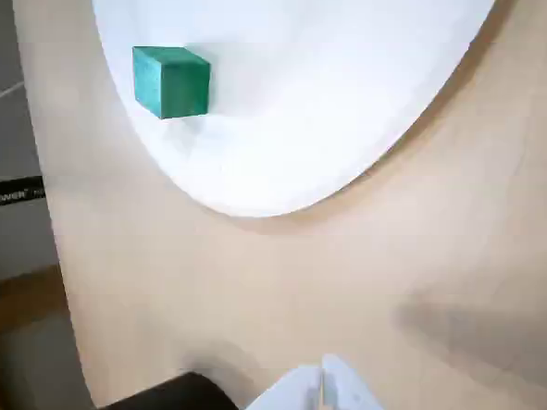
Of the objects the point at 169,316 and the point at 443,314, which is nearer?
the point at 443,314

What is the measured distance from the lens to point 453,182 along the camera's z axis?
0.324ft

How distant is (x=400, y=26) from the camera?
3.64 inches

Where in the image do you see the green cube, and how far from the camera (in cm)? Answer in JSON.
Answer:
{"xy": [171, 81], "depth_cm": 12.3}

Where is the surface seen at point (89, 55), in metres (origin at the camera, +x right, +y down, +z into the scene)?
(-0.115, -0.094, 0.199)

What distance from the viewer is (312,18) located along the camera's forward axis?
4.22 inches

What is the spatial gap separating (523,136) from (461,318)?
56mm

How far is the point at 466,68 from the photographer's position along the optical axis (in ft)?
0.299

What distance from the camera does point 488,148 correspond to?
0.093 meters

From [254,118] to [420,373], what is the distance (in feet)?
0.367

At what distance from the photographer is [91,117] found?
0.214 metres

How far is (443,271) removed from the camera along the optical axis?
10.5cm

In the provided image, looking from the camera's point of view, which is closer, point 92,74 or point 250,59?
point 250,59

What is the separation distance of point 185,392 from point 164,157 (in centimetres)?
14.0

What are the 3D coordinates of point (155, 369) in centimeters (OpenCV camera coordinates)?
(-9.6, 13.4, 24.7)

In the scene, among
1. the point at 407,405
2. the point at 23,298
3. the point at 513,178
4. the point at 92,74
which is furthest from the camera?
the point at 23,298

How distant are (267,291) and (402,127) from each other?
93mm

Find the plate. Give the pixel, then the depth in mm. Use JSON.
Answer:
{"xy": [342, 94], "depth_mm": 104}

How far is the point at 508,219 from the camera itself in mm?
94
